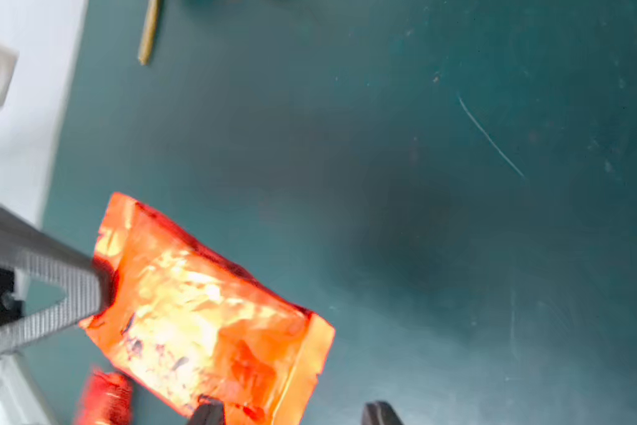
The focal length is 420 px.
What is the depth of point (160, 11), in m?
0.463
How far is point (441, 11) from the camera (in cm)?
21.9
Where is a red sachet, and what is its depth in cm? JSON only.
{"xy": [196, 330], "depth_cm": 14.5}
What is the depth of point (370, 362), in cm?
20.8
